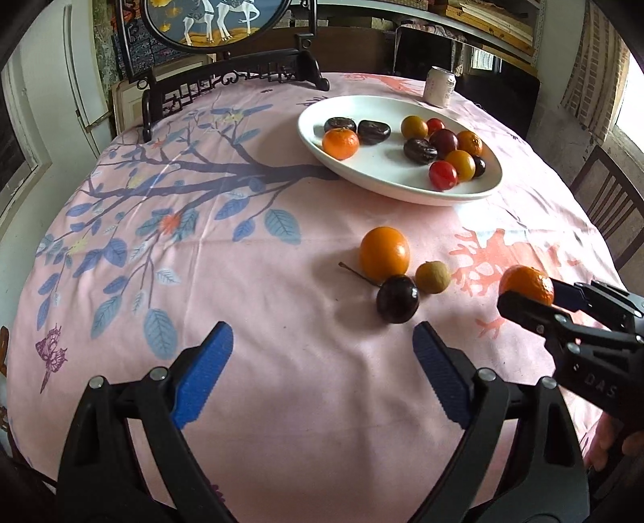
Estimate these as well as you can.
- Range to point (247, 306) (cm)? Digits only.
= 15.9
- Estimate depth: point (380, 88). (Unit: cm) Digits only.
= 47.3
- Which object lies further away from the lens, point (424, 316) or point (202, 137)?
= point (202, 137)
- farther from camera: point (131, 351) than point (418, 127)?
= Nope.
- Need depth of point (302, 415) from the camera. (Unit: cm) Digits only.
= 11.8
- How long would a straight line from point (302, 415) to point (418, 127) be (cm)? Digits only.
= 32.5
